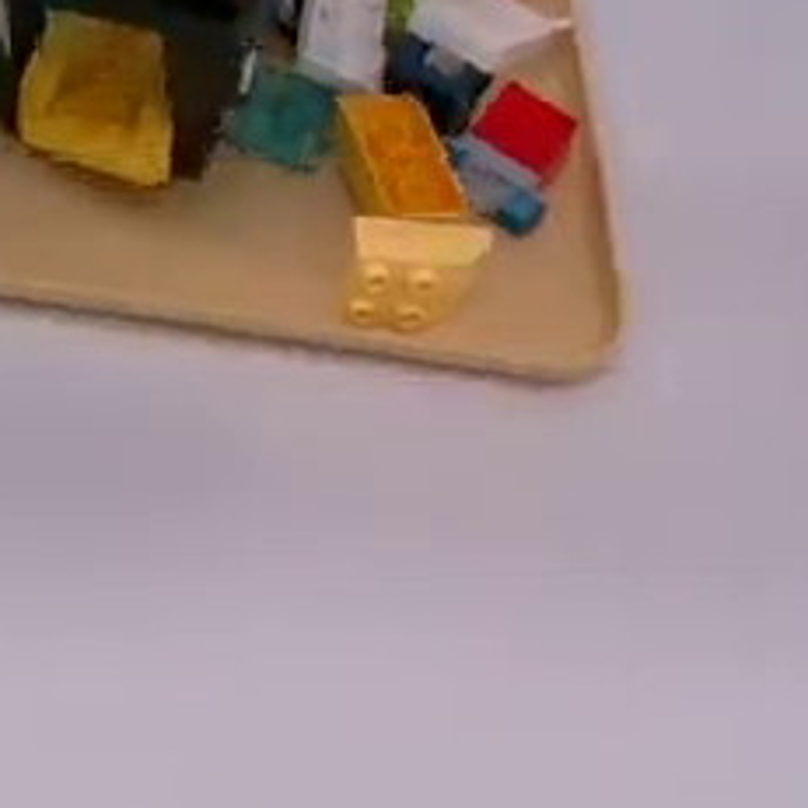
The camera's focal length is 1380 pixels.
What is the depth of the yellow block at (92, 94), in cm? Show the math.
True size ≈ 4.9 cm
Edges: (27, 78), (169, 114)
Apparent size = √((169 - 27)² + (114 - 78)²) = 146 px
Depth = focal length × true size / apparent size = 1380 × 4.9 / 146 = 46.3 cm
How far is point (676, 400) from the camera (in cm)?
49.2
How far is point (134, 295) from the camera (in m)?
0.453
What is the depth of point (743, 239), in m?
0.555
